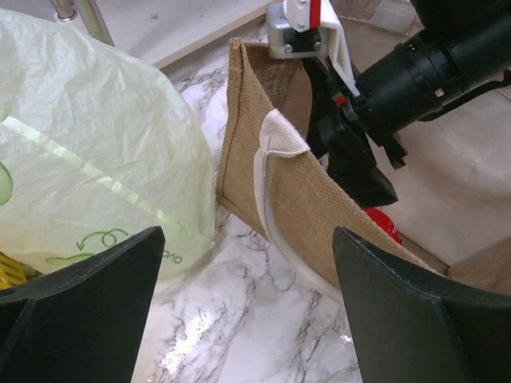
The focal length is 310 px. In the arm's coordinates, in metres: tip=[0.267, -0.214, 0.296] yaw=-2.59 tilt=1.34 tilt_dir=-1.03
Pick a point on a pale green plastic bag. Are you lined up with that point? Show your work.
Pale green plastic bag: at (105, 155)
Spot straight below the gripper: (243, 309)
Offset right in the image ≈ -0.129 m
Offset up in the image ≈ 0.110 m
Image right, in the arm's axes = (cos(yaw), sin(yaw)) = (cos(-2.59), sin(-2.59)) = (-0.852, -0.524)
Image up, in the arm's axes = (-sin(yaw), cos(yaw)) = (0.524, -0.852)
Move = offset right × image right + offset up × image up = -0.129 × (-0.852, -0.524) + 0.110 × (0.524, -0.852) = (0.168, -0.026) m
New position = tip + move = (0.267, -0.214) + (0.168, -0.026) = (0.435, -0.240) m
Length of the move = √(0.168² + (-0.026)²) = 0.170 m
Lined up (within 0.02 m)? 0.170 ≥ 0.02, so no
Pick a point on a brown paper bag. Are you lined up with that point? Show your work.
Brown paper bag: at (274, 183)
Spot straight below the gripper: (243, 309)
Offset right in the image ≈ 0.024 m
Offset up in the image ≈ 0.075 m
Image right, in the arm's axes = (cos(yaw), sin(yaw)) = (cos(-2.59), sin(-2.59)) = (-0.852, -0.524)
Image up, in the arm's axes = (-sin(yaw), cos(yaw)) = (0.524, -0.852)
Move = offset right × image right + offset up × image up = 0.024 × (-0.852, -0.524) + 0.075 × (0.524, -0.852) = (0.019, -0.076) m
New position = tip + move = (0.267, -0.214) + (0.019, -0.076) = (0.286, -0.290) m
Length of the move = √(0.019² + (-0.076)²) = 0.078 m
Lined up (within 0.02 m)? 0.078 ≥ 0.02, so no
